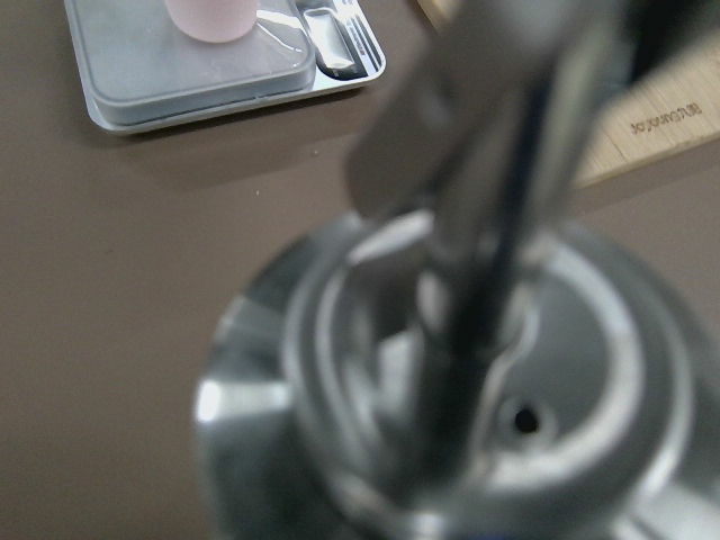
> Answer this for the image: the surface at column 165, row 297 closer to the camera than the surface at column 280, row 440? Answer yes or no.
No
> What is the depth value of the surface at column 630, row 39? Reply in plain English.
8.2 centimeters.
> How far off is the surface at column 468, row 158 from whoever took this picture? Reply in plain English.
It's about 9.6 centimeters away.
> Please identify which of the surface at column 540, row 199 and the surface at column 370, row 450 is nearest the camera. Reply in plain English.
Going with the surface at column 540, row 199.
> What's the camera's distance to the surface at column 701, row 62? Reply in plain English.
Somewhere near 42.7 centimeters.
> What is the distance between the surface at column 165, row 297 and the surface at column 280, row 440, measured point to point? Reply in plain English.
My estimate is 19.6 centimeters.
